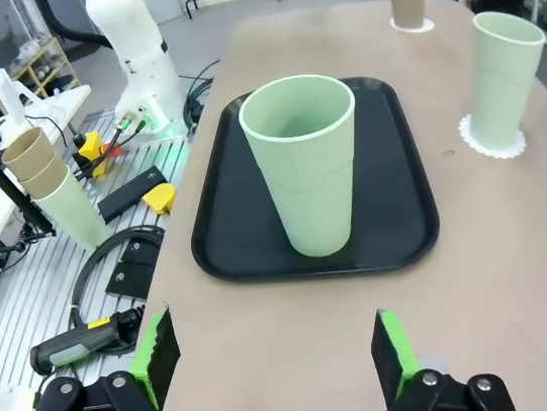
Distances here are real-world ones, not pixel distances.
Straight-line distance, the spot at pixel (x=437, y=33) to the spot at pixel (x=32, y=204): 82.5 cm.
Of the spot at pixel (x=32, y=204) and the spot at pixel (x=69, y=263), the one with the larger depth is the spot at pixel (x=69, y=263).
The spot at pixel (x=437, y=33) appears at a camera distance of 63.9 cm.
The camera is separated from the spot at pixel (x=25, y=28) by 269.7 cm.
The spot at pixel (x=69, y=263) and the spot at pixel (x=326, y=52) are 63.8 cm apart.
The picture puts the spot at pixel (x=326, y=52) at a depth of 65.1 cm.
